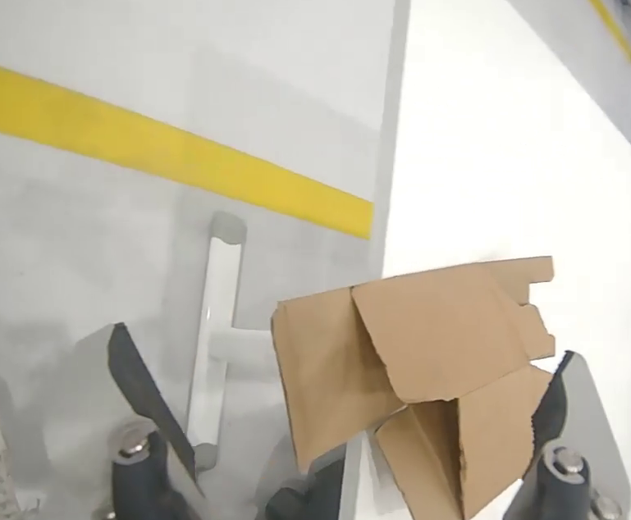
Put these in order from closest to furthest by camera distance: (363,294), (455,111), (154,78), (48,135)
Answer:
(363,294) → (455,111) → (48,135) → (154,78)

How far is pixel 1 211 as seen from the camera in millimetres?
631

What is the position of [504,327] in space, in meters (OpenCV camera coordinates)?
(0.125, 0.043, 0.246)

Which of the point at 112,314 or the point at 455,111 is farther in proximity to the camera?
the point at 112,314

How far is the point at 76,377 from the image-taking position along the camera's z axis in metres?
0.092

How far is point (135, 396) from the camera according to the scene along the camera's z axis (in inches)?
3.75

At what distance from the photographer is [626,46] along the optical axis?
2.175 metres

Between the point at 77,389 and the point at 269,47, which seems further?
the point at 269,47

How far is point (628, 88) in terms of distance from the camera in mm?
2169

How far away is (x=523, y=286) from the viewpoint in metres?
0.267

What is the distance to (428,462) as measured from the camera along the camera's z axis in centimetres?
21.4

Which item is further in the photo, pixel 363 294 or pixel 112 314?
pixel 112 314

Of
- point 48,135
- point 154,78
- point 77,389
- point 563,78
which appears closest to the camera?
point 77,389

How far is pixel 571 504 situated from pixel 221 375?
2.471ft

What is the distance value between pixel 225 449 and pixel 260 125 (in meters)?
0.672

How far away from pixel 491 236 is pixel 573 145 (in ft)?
0.562

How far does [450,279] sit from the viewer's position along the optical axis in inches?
9.41

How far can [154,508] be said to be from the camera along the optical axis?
0.064 metres

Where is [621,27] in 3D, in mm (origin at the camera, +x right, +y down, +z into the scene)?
(1679, -1301, 2150)

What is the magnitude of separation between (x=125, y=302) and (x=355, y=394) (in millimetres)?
612

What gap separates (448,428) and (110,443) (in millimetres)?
205

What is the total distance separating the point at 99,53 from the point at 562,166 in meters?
0.745

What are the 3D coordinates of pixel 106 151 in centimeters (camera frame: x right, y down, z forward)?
(-34.9, -17.9, 72.5)
